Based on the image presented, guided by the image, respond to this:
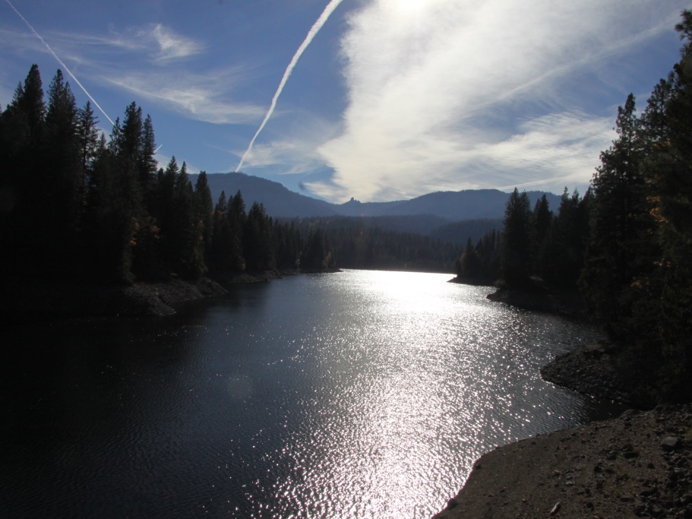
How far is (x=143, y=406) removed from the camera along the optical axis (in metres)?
23.3

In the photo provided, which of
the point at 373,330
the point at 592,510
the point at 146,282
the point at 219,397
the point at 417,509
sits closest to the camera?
the point at 592,510

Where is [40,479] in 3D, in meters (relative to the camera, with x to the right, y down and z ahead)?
(-10.95, 7.91, 15.50)

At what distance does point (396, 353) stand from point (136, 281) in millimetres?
39919

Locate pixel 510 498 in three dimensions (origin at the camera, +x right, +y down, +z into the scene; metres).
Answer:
(5.30, 7.66, 13.44)

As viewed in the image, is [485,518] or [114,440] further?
[114,440]

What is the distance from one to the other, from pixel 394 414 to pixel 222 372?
13.4 meters

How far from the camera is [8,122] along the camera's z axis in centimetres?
4767

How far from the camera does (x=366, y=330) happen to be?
4836cm

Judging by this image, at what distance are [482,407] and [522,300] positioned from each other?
57.8 m

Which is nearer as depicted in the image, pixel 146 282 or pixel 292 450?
pixel 292 450

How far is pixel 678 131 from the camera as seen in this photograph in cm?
1449

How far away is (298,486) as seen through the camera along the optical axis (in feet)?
51.3

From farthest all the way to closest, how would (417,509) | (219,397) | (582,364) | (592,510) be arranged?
(582,364), (219,397), (417,509), (592,510)

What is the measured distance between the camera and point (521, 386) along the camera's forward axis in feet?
92.2

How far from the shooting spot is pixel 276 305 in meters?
66.6

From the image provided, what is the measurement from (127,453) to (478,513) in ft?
46.3

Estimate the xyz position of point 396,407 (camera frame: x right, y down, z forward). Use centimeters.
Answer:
(290, 855, 2433)

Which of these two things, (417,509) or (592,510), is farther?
(417,509)

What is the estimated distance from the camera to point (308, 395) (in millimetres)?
25839

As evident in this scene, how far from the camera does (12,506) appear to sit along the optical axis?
13861 mm

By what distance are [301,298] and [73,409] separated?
185ft

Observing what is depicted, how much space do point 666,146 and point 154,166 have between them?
7429 centimetres
